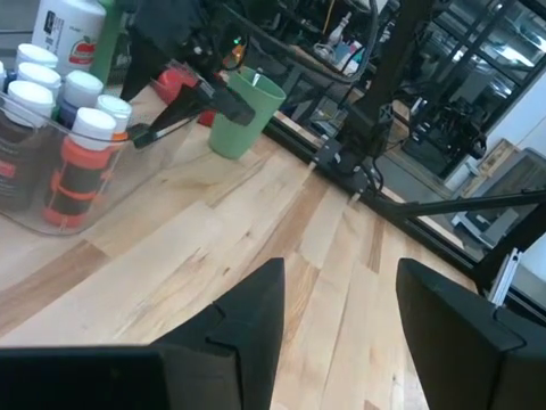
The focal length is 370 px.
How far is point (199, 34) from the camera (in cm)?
33.3
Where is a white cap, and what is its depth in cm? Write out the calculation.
Position in the image: (94, 124)
Edges: (88, 148), (99, 111)
Size in pixels = √((99 − 88)² + (148 − 111)²) = 39 px
True size ≈ 3.0 cm
Depth = focal length × true size / size in pixels = 370 × 3.0 / 39 = 28.5 cm
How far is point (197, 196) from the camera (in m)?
0.452
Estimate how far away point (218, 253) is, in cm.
39.6
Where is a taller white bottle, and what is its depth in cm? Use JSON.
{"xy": [69, 18], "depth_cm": 32.6}
